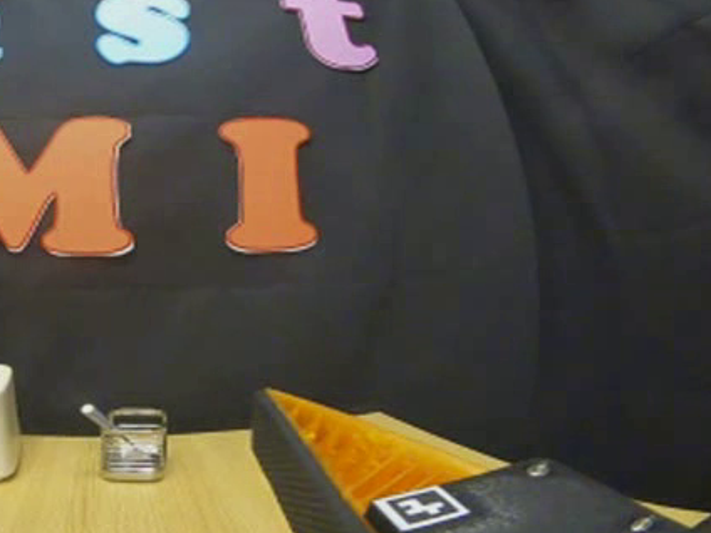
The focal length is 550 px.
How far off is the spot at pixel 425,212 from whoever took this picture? roughly 112.5 centimeters
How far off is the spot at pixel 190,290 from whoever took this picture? roughly 92.3 centimeters
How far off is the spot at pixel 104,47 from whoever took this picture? roughly 87.6 centimeters
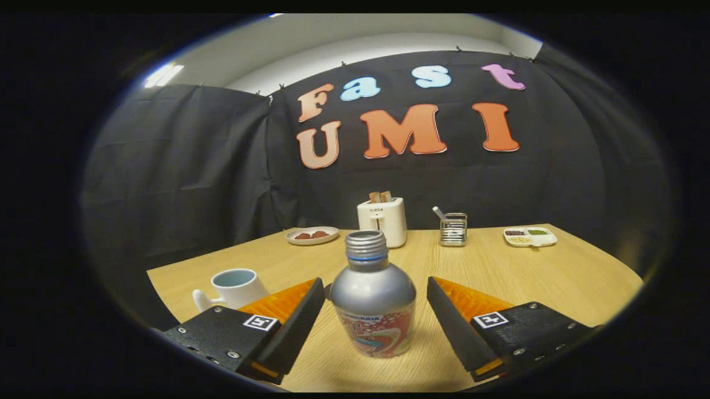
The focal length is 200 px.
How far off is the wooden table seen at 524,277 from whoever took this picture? roughly 26.5 centimeters
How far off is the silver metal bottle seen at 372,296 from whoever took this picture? roughly 13.8 centimeters
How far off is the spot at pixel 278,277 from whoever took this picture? roughly 43.3 centimeters
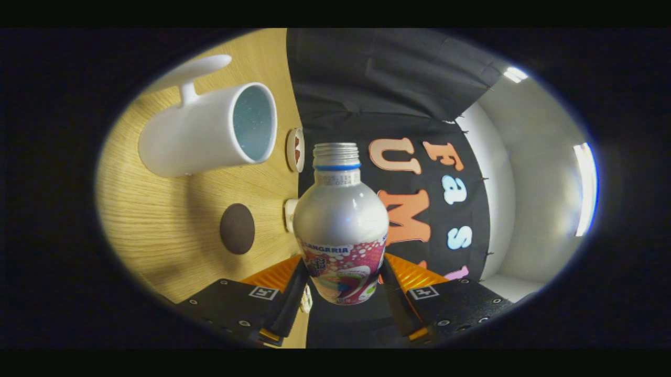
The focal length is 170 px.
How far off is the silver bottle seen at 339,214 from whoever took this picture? roughly 9.5 centimeters
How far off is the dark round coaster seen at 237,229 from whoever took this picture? roughly 26.1 centimeters
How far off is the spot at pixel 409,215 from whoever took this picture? roughly 87.5 centimeters
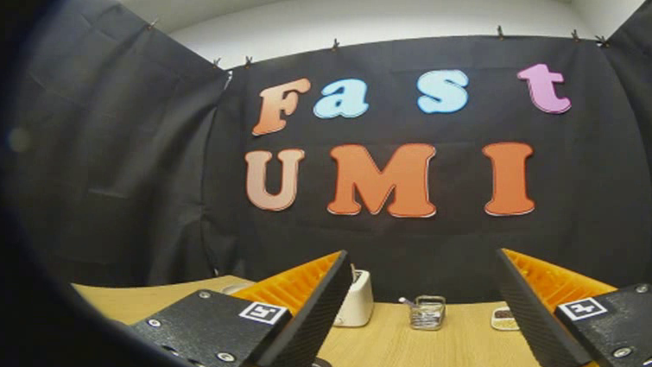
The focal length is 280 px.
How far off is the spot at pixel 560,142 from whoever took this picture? roughly 71.7 centimeters
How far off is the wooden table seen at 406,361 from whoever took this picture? roughly 49.5 centimeters
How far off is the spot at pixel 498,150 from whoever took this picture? roughly 80.9 centimeters
